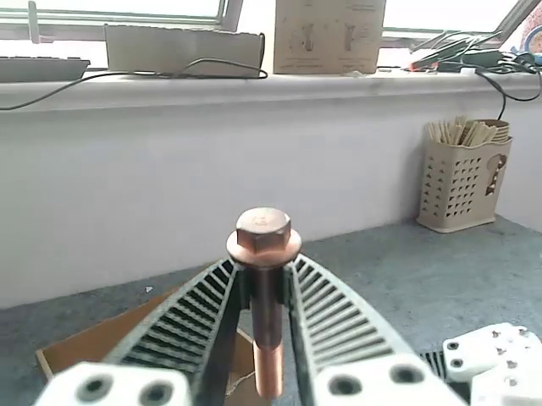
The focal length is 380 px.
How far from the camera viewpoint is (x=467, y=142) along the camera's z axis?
684 millimetres

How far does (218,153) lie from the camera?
1.760ft

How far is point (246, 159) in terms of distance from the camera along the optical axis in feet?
1.829

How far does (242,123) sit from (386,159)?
284 mm

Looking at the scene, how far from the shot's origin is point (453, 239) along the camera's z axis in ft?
2.208

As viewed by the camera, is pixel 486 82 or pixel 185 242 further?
pixel 486 82

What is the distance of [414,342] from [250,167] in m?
0.314

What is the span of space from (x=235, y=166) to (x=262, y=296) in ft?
1.450

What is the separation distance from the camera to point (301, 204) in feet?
2.055

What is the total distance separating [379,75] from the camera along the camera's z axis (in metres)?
0.612

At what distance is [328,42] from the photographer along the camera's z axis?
60.3 cm

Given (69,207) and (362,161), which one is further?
(362,161)

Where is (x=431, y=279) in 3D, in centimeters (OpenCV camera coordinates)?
(22.9, 11.0, 55.0)

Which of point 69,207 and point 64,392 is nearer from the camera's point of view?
point 64,392

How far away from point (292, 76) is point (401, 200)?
33.3cm

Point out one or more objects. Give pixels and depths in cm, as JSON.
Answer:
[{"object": "bolt", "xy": [264, 288], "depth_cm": 12.1}]

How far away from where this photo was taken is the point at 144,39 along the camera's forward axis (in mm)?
460

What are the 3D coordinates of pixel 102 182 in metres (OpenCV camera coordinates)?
(-0.211, -0.026, 0.482)
